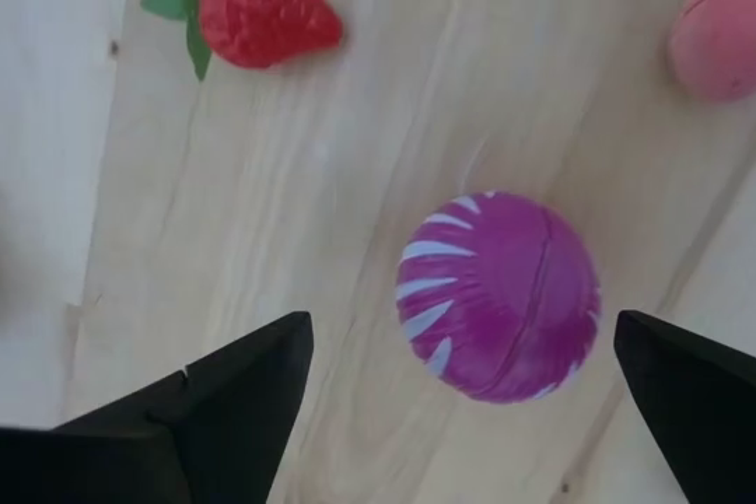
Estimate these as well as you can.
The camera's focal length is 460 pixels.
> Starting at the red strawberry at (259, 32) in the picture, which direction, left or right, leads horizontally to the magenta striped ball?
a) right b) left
a
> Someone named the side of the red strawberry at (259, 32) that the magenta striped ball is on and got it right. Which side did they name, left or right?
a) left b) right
b
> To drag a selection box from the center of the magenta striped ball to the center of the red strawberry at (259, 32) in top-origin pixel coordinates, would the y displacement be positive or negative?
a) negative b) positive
a
